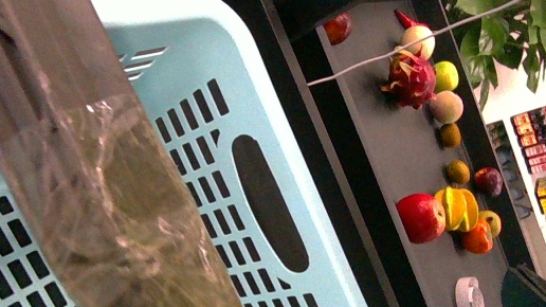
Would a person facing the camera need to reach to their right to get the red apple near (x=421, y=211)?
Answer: no
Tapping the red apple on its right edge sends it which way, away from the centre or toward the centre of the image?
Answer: toward the centre
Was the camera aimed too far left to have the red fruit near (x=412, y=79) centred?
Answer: yes
